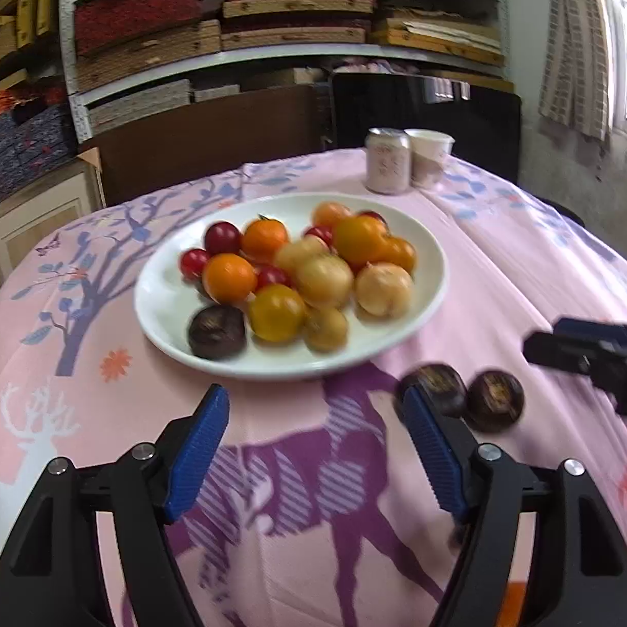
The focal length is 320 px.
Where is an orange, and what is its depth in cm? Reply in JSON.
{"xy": [228, 277], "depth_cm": 20.9}
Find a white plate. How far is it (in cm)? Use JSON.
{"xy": [168, 302], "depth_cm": 24.4}
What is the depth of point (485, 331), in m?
0.218
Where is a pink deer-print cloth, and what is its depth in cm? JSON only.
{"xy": [316, 528], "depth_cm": 12.9}
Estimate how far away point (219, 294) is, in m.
0.210
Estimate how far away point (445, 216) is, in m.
0.363
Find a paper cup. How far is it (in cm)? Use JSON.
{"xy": [429, 145], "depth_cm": 38.3}
